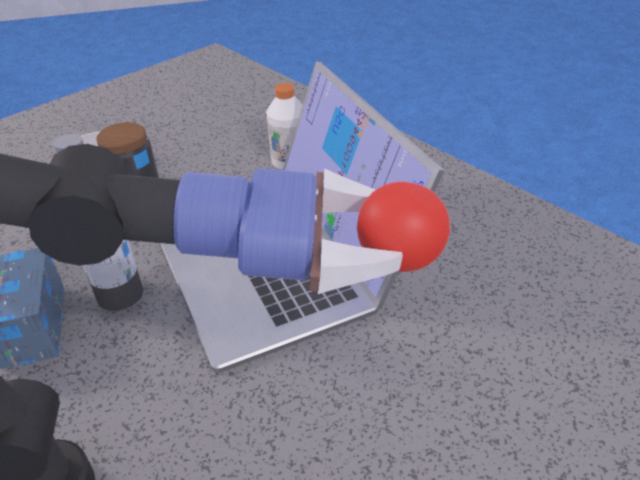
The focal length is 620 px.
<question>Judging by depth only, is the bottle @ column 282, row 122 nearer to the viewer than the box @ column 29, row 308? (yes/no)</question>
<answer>No.</answer>
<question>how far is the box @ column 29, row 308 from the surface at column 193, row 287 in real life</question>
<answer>19.4 cm.</answer>
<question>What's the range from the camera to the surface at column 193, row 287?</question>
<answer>79.7 cm.</answer>
